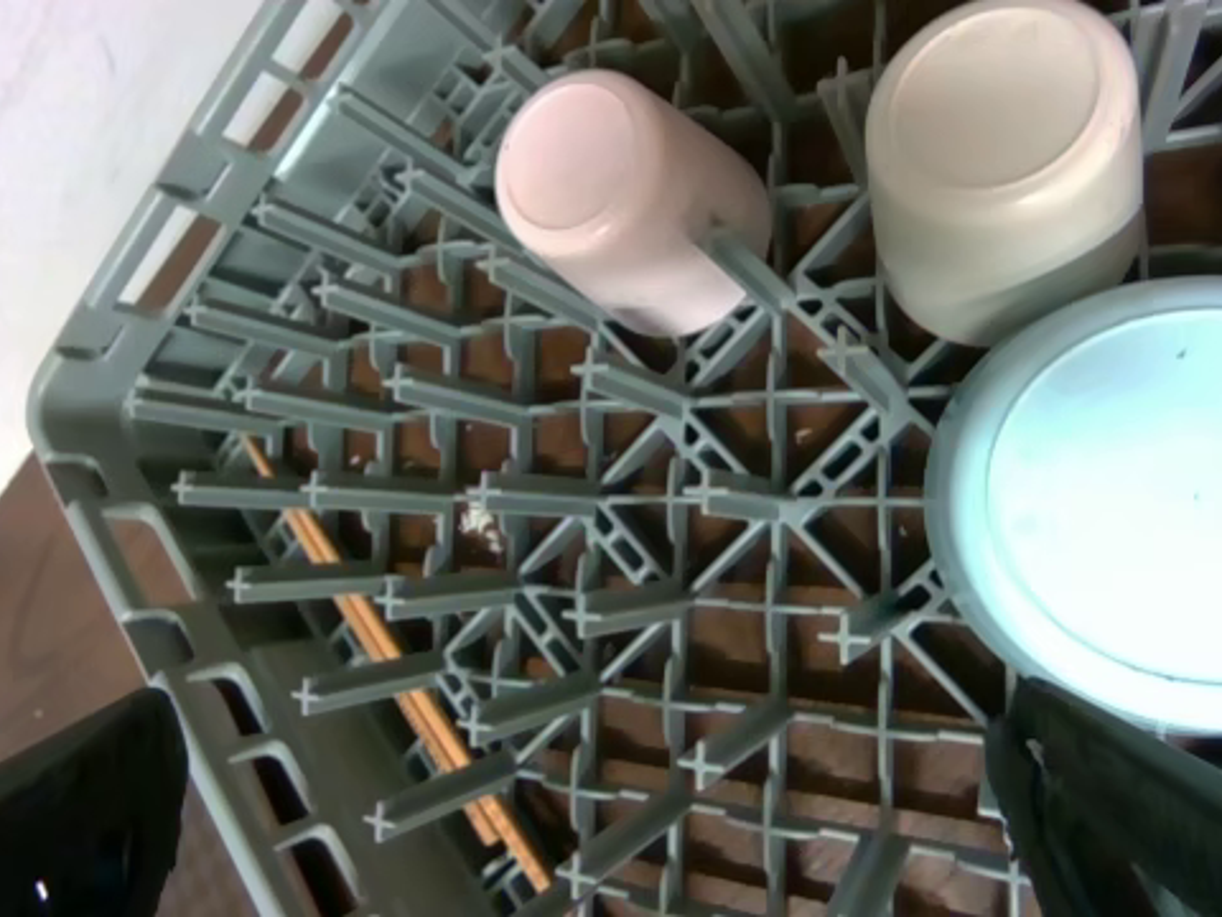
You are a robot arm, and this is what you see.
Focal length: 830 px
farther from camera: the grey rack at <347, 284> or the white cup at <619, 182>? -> grey rack
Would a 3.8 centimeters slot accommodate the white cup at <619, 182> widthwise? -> no
